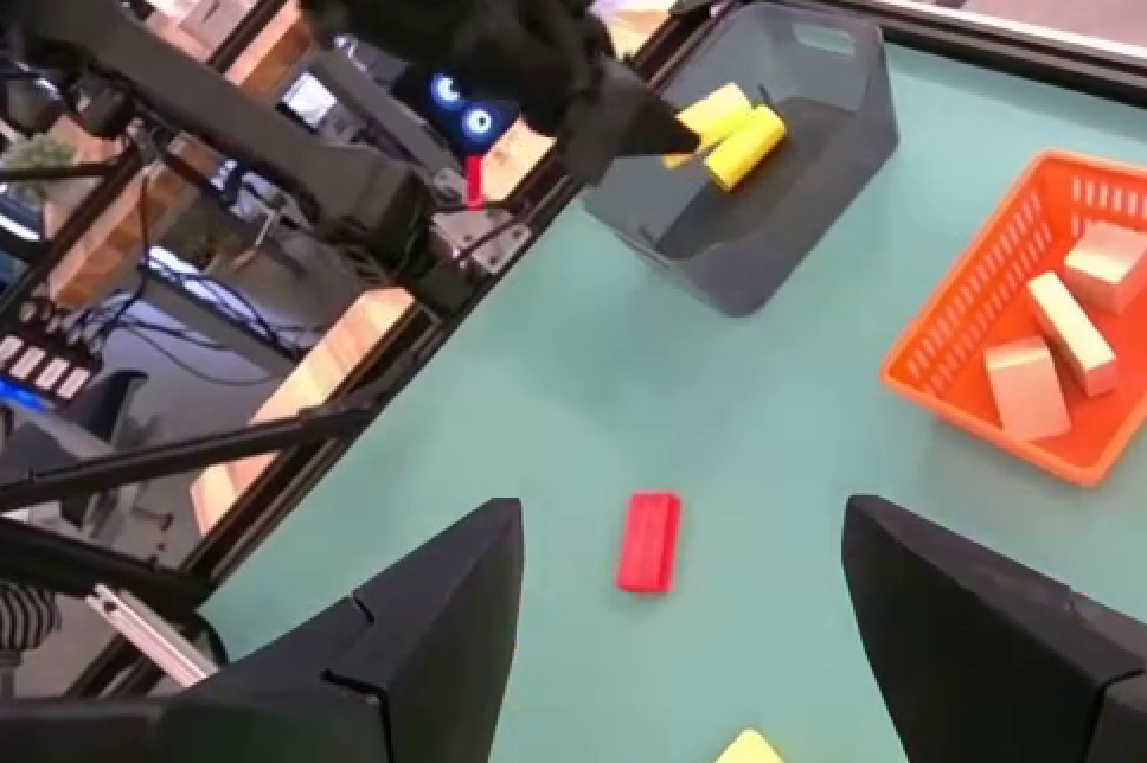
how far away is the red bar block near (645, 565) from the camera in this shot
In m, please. 0.464m
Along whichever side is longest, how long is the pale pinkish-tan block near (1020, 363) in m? 0.050m
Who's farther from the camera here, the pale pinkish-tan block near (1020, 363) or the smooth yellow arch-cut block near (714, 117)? The smooth yellow arch-cut block
